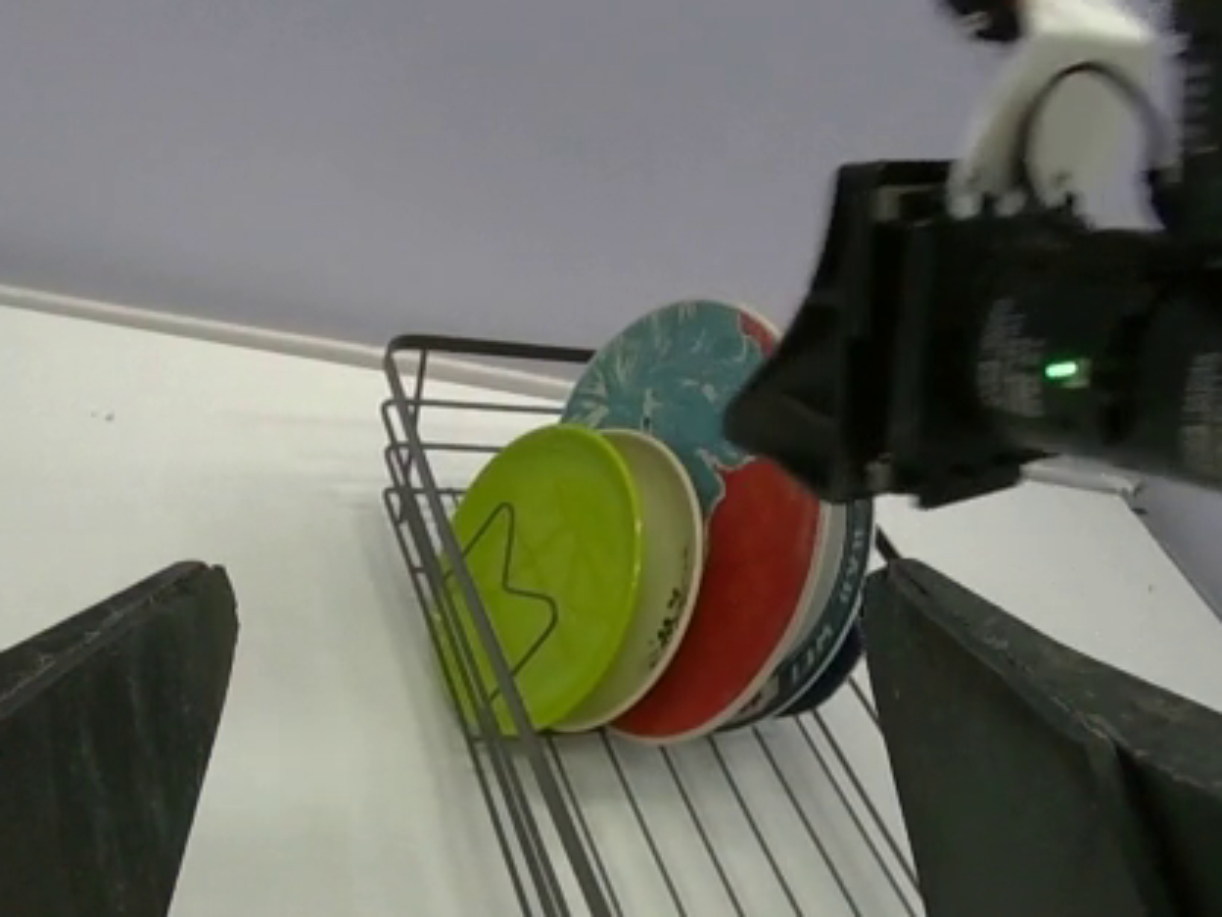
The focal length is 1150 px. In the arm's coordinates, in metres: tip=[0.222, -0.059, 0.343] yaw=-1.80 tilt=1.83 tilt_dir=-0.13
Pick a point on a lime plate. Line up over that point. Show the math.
Lime plate: pixel (541, 574)
Where the gripper would land: below the image
Offset right in the image ≈ 0.072 m
Offset up in the image ≈ 0.301 m
Image right, in the arm's axes = (cos(yaw), sin(yaw)) = (cos(-1.80), sin(-1.80)) = (-0.227, -0.974)
Image up, in the arm's axes = (-sin(yaw), cos(yaw)) = (0.974, -0.227)
Move = offset right × image right + offset up × image up = 0.072 × (-0.227, -0.974) + 0.301 × (0.974, -0.227) = (0.277, -0.138) m
New position = tip + move = (0.222, -0.059) + (0.277, -0.138) = (0.499, -0.197) m
Distance to move = √(0.277² + (-0.138)²) = 0.309 m
Already lined up (within 0.02 m)? 0.309 ≥ 0.02, so no
